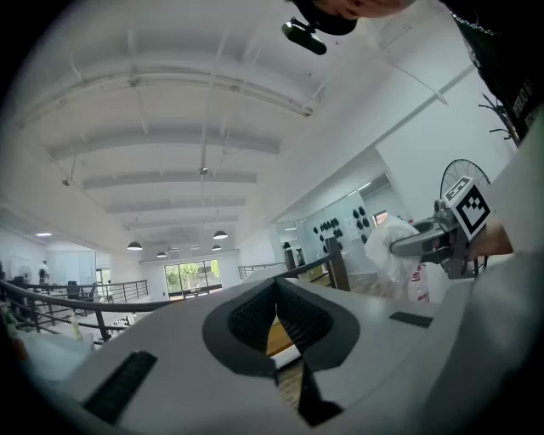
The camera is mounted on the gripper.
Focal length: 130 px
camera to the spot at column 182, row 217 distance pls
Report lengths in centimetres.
Approximately 483.0 centimetres
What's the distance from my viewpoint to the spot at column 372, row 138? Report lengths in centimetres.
Approximately 118.7 centimetres
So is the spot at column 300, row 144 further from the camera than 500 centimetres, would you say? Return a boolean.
False
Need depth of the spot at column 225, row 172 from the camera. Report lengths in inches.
Approximately 136.5 inches
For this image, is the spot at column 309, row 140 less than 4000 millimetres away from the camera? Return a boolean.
True
